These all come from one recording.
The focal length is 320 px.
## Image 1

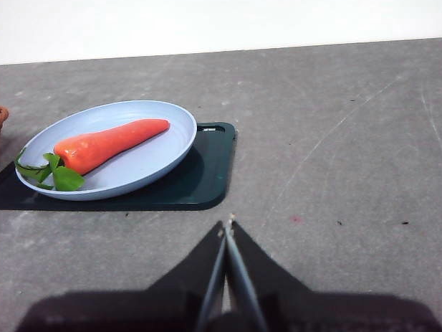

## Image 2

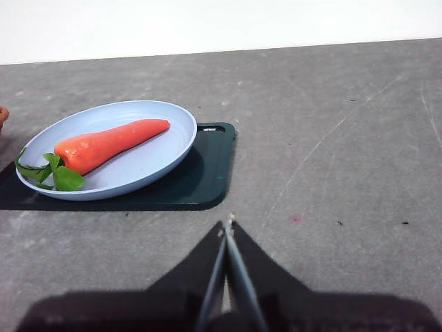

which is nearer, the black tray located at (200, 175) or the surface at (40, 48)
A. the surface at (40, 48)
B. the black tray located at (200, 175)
B. the black tray located at (200, 175)
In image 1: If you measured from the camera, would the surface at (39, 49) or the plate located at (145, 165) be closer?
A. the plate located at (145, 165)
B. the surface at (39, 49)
A. the plate located at (145, 165)
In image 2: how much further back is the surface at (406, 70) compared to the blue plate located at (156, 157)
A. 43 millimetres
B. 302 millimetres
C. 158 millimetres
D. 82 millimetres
C. 158 millimetres
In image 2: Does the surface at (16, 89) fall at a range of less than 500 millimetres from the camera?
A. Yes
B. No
B. No
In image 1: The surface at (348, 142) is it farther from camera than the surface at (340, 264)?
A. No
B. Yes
B. Yes
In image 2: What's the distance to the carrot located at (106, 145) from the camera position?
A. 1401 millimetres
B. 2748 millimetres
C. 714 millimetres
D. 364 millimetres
D. 364 millimetres
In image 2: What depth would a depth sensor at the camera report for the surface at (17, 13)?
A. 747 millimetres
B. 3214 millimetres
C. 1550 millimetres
A. 747 millimetres
